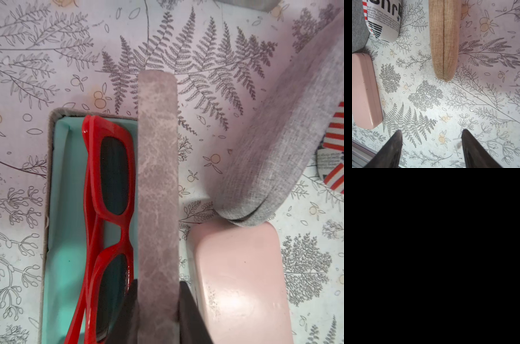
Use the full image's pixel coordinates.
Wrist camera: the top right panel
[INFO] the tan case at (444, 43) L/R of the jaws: right
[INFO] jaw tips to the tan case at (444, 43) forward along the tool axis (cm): 4.9
